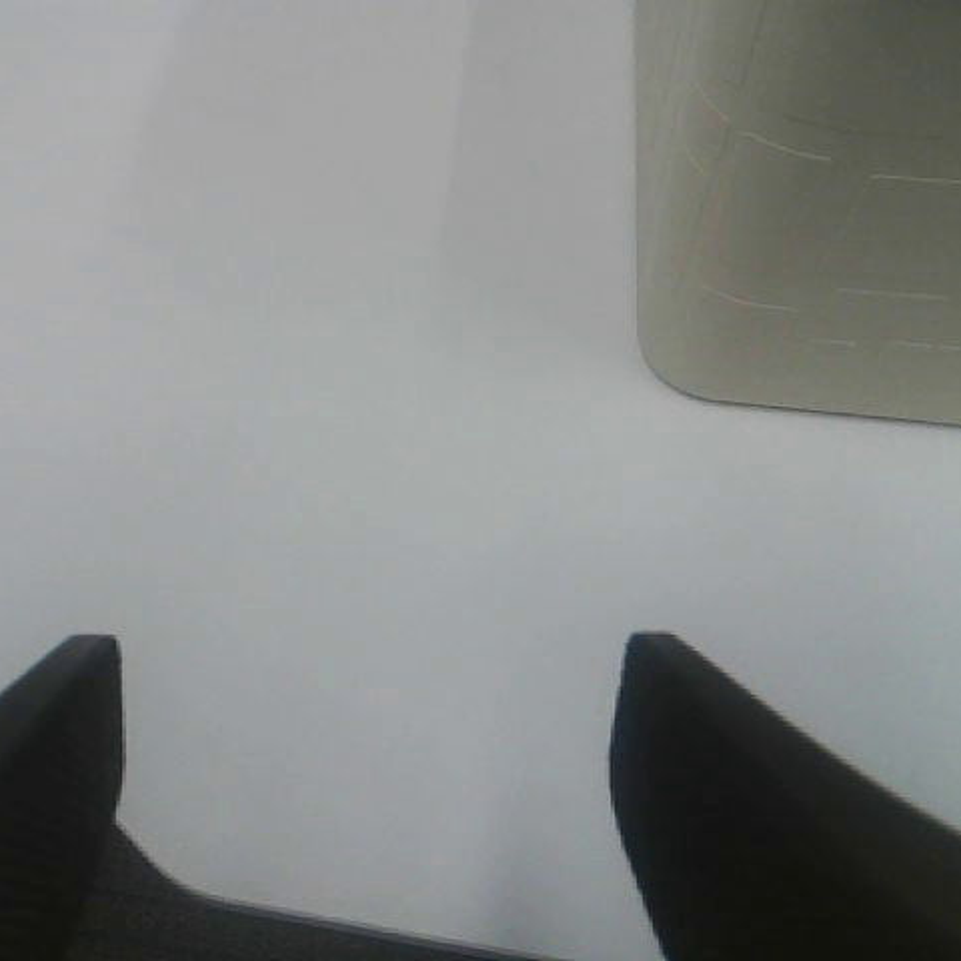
Tell me the gap between the fingertips and the beige basket at [825, 221]. Measure in millimetres. No need to be exact. -> 250
